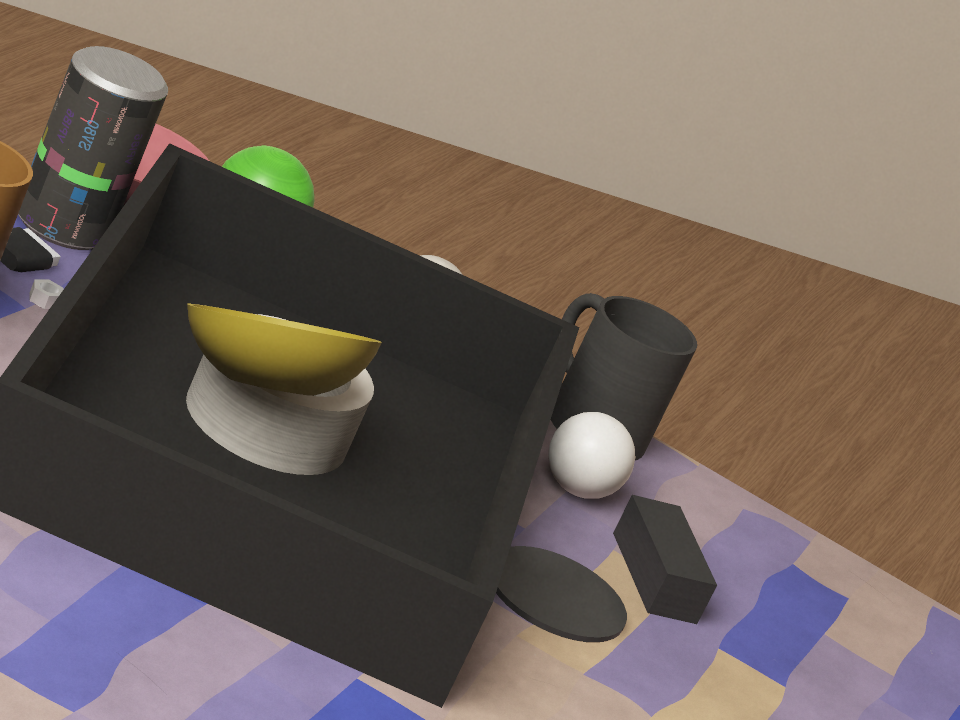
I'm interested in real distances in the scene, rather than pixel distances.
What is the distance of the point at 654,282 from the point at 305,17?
2.177ft

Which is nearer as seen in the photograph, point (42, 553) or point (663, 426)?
point (42, 553)

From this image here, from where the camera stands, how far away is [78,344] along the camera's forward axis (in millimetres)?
1979

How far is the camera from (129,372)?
197.5cm

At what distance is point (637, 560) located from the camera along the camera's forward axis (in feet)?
6.598

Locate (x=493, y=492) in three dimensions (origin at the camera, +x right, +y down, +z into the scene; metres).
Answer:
(0.009, 0.085, 2.030)

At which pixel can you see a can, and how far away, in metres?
[92, 146], 2.055 metres

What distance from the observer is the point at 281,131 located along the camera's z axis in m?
4.722

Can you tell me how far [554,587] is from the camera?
1.952 m

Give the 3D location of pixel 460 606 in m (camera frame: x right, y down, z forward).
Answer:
(-0.011, 0.137, 1.762)

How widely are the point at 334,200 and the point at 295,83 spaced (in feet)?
1.116

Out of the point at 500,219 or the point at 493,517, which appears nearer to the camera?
the point at 493,517

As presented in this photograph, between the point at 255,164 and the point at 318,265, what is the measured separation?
0.096 m

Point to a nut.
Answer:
(44,293)

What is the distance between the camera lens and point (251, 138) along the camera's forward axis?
465.6cm

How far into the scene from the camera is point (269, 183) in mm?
2162

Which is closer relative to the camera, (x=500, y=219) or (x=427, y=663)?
(x=427, y=663)

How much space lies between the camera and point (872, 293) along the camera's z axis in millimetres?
5111

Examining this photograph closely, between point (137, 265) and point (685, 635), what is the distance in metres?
0.445
